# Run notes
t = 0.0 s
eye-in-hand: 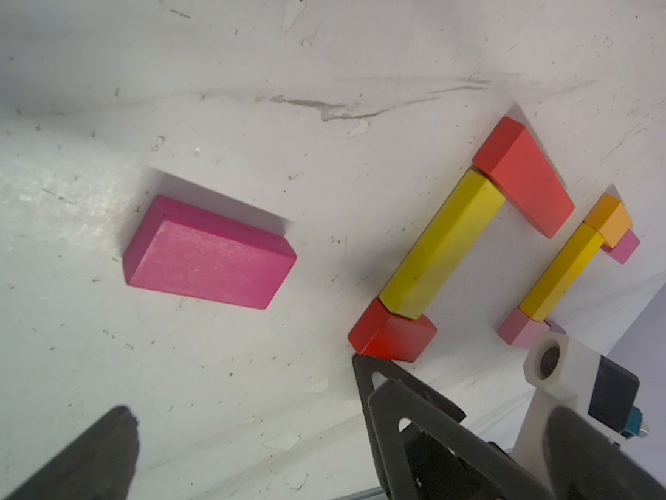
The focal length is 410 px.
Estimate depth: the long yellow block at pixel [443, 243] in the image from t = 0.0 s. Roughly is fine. 23 cm
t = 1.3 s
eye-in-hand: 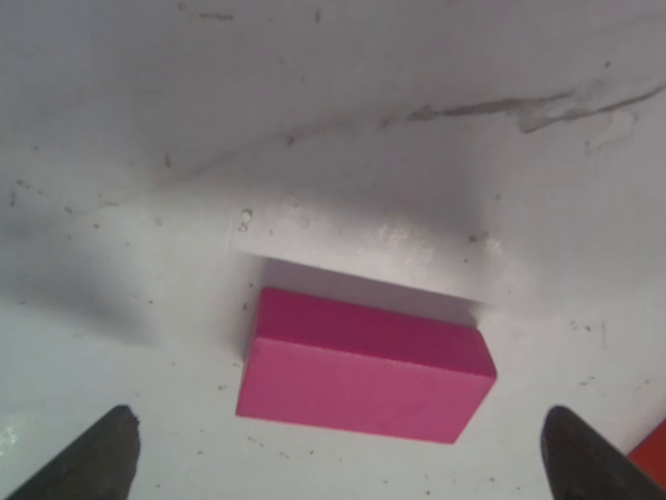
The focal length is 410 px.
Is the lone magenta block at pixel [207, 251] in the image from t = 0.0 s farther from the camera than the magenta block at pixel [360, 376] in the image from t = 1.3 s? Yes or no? yes
